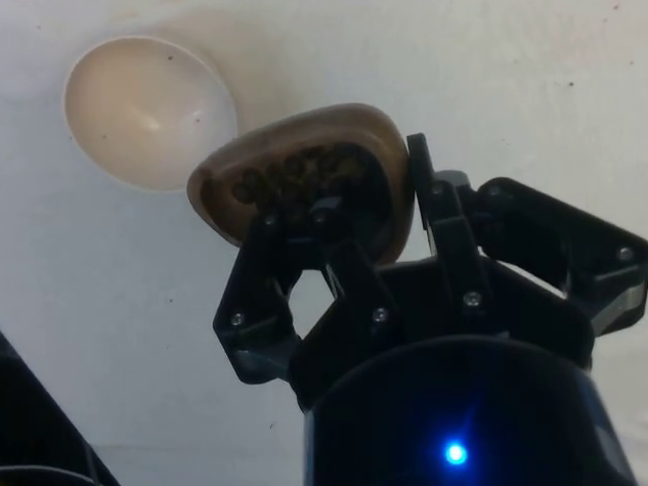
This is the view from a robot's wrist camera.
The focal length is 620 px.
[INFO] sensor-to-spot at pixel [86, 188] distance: 53.6cm
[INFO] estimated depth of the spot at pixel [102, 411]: 72.5cm
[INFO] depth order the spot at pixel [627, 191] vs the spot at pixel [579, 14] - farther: the spot at pixel [627, 191]
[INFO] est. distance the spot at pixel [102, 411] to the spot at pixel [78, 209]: 28.9cm
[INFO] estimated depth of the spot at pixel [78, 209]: 54.9cm
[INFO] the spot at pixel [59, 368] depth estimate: 67.9cm
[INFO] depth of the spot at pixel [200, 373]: 68.3cm
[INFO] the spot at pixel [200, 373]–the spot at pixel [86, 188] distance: 25.0cm
